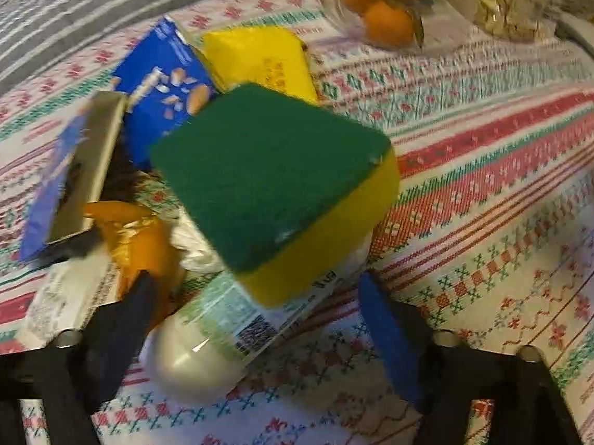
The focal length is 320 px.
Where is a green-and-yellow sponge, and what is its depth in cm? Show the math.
Location: (274, 177)
Edges: (204, 238), (357, 121)
Size in the image = sqrt((357 - 204)^2 + (238 - 121)^2) = 193 px
True size ≈ 5.7 cm
Distance = focal length * true size / size in the image = 320 * 5.7 / 193 = 9.5 cm
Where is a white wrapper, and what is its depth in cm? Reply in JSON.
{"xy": [71, 296], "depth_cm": 12.6}
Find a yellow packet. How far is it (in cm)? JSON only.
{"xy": [258, 62], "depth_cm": 18.4}
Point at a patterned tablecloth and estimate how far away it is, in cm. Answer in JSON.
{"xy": [492, 192], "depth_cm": 14.1}
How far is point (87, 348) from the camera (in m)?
0.068
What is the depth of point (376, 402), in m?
0.105
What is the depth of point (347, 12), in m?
0.204
